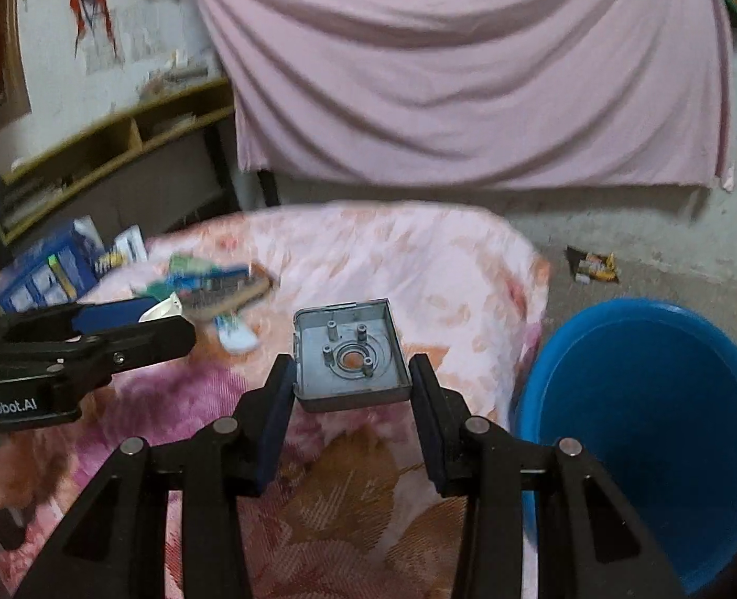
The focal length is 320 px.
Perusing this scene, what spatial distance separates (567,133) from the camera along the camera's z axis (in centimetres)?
69.7

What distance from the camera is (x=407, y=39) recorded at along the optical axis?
2.352ft

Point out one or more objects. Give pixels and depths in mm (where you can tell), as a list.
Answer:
- blue basin (642,422)
- wrapper (593,264): 921 mm
- grey square plastic cover (351,358): 120 mm
- white-blue tube (237,338): 197 mm

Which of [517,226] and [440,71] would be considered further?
[517,226]

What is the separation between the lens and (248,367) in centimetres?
18.1

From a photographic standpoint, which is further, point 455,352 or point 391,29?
point 391,29

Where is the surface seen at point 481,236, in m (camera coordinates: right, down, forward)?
(0.100, -0.054, 0.266)

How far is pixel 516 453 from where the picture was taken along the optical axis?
0.065 m

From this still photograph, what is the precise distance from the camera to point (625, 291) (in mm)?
815

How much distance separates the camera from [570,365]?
22.8 cm

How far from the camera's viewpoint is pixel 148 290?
0.240 meters

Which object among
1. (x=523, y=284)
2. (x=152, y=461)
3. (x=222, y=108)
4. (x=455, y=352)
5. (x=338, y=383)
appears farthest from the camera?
(x=222, y=108)

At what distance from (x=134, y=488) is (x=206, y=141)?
1.640 meters

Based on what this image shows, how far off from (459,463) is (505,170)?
3.188ft

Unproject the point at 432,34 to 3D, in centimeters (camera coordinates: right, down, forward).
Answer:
(20.1, -75.6, 68.3)

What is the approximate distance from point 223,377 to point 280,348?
0.132 ft

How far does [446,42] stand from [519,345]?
908 millimetres

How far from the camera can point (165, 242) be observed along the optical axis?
0.338 m
